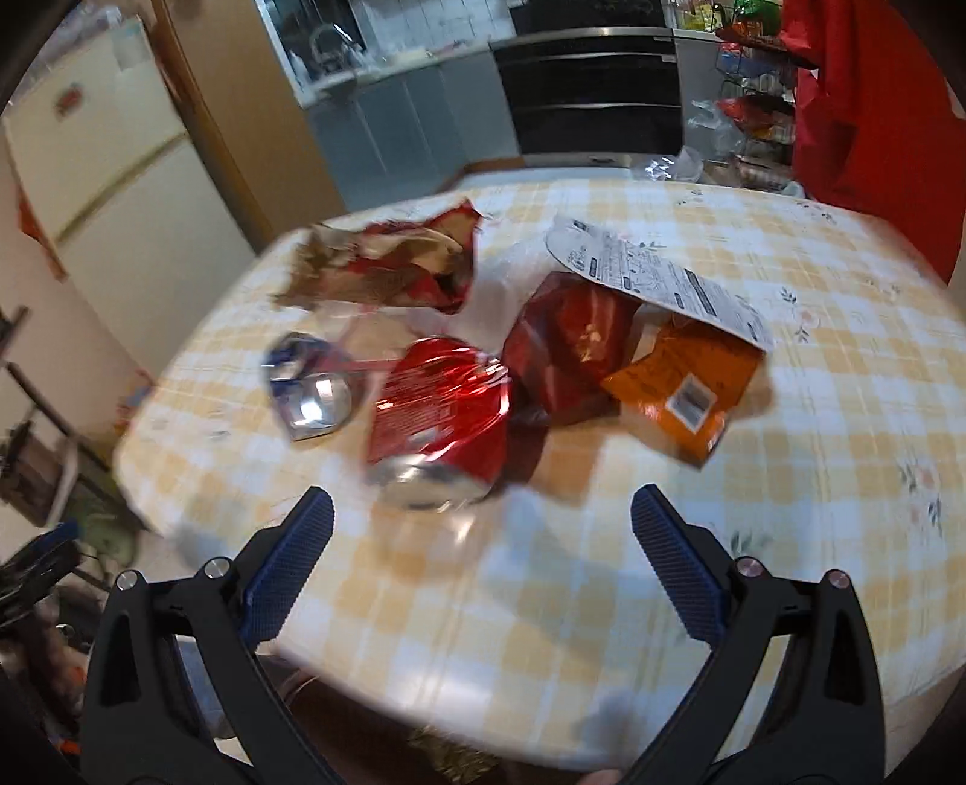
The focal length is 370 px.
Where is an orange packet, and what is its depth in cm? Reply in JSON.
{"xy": [695, 374], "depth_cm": 20.9}
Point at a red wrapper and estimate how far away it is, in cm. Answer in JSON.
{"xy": [568, 336], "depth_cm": 22.3}
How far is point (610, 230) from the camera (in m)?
0.356
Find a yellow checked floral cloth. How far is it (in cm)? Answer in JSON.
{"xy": [518, 625], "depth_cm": 16.0}
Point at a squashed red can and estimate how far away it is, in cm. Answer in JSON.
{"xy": [438, 439], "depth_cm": 18.4}
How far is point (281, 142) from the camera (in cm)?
80.5
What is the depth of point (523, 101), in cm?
150.8
